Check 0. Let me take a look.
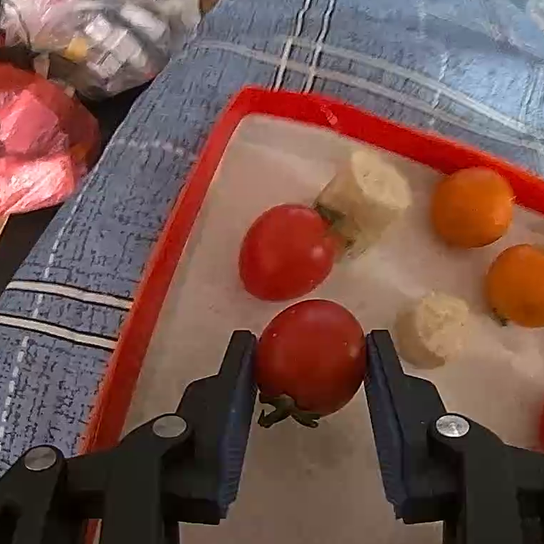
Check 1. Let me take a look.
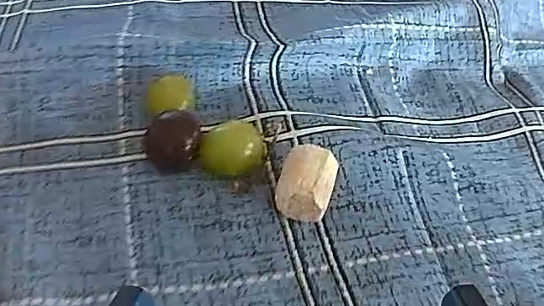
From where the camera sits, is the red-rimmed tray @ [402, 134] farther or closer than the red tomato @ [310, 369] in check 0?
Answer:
farther
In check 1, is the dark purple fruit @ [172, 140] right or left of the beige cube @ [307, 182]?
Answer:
left
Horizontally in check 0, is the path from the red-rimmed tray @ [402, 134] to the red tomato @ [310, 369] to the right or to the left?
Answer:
left
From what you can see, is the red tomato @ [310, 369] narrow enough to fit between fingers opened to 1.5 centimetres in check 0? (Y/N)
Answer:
N
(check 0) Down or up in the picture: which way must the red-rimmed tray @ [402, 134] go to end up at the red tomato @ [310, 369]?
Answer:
down
